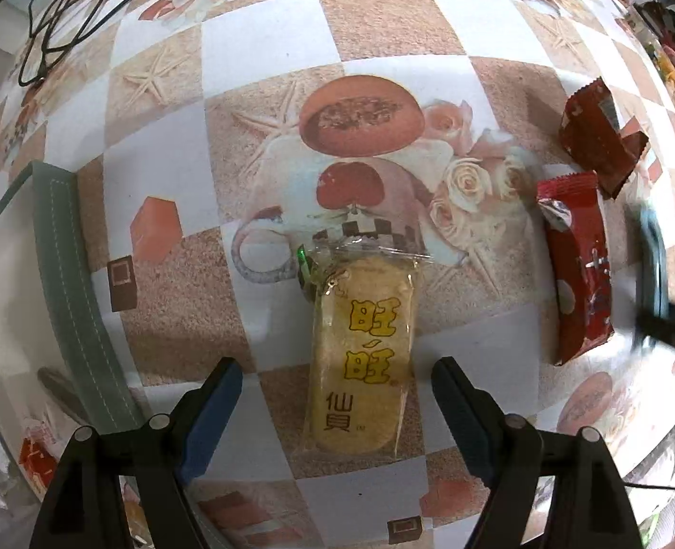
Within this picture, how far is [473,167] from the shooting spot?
11.6 cm

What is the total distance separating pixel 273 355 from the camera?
4.76 inches

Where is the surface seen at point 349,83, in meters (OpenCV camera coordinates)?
(0.005, -0.085, 0.112)

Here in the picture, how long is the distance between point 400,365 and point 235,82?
145 millimetres

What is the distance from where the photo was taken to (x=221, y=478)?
0.421ft

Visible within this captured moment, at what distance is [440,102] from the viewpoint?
113mm

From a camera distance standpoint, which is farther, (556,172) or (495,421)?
(556,172)

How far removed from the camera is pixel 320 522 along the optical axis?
130 millimetres

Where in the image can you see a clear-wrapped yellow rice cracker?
[360, 358]

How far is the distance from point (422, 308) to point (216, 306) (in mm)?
89

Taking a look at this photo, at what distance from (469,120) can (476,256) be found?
64mm

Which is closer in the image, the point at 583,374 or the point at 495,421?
the point at 495,421

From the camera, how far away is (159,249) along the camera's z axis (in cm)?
11.6

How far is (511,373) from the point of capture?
0.125m

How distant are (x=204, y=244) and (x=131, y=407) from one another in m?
0.104

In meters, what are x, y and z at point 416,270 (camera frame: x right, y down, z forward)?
(0.032, -0.002, 0.117)

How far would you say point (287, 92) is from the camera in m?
0.111
